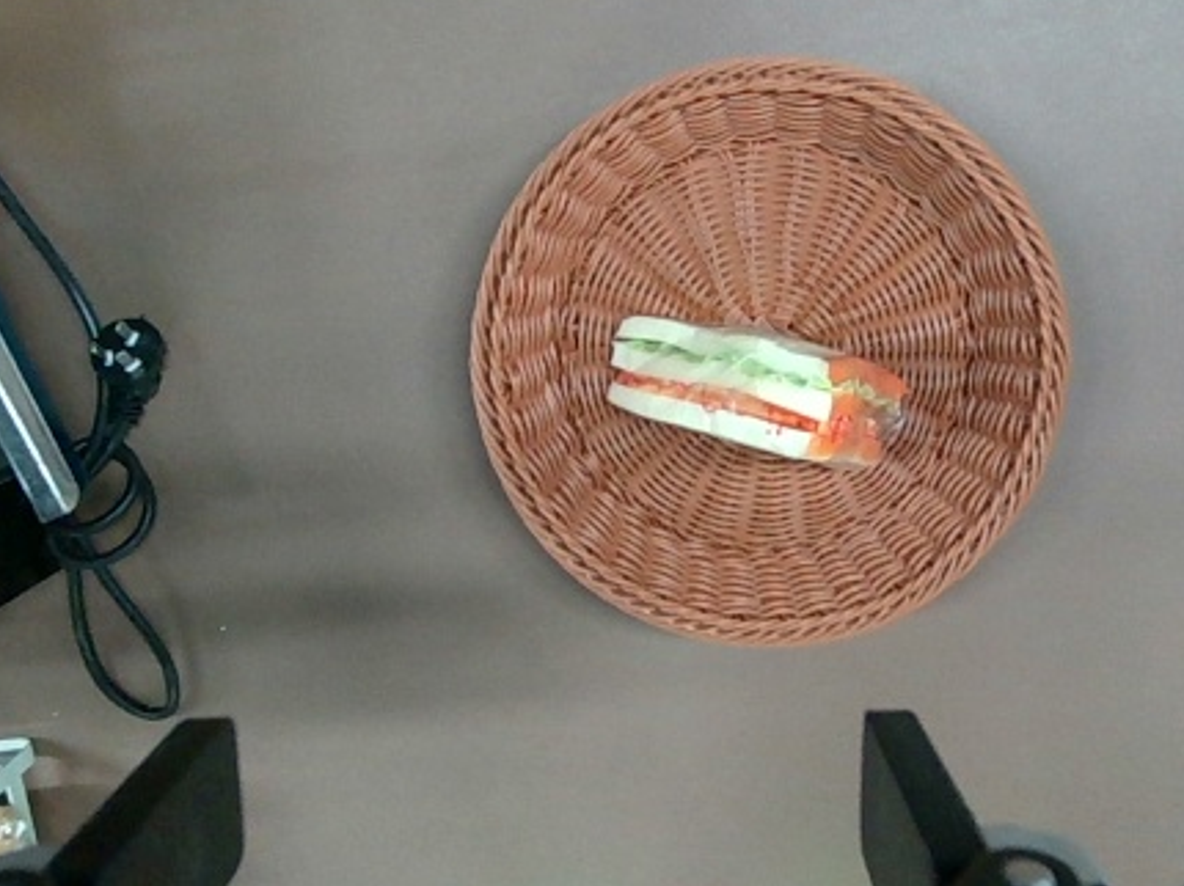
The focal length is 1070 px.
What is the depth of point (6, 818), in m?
0.60
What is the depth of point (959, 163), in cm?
51.3
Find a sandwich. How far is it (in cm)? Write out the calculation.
Pixel: (753, 389)
Edges: (738, 445), (770, 334)
Span in the image = √((770 − 738)² + (445 − 334)²) = 116 px
Actual span ≈ 5.2 cm
Distance from the camera = focal length × actual span ÷ span in the image = 1070 × 5.2 ÷ 116 = 48.0 cm
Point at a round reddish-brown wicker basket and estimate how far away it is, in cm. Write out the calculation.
Pixel: (764, 169)
Edges: (469, 352), (1069, 352)
Span in the image = 1069 − 469 = 600 px
Actual span ≈ 29.6 cm
Distance from the camera = focal length × actual span ÷ span in the image = 1070 × 29.6 ÷ 600 = 52.8 cm
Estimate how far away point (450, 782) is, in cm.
63.0
